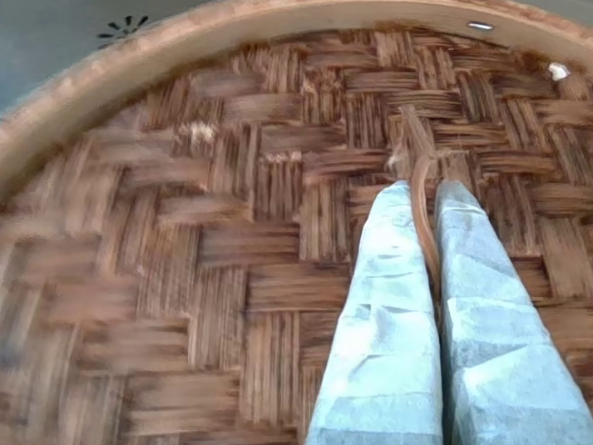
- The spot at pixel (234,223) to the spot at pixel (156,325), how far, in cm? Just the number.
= 4.0
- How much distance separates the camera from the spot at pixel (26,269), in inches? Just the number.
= 7.1
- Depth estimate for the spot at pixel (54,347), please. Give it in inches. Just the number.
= 6.6
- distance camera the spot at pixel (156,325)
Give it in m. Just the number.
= 0.166
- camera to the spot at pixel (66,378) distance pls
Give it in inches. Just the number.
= 6.3
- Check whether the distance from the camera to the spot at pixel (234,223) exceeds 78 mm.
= Yes.
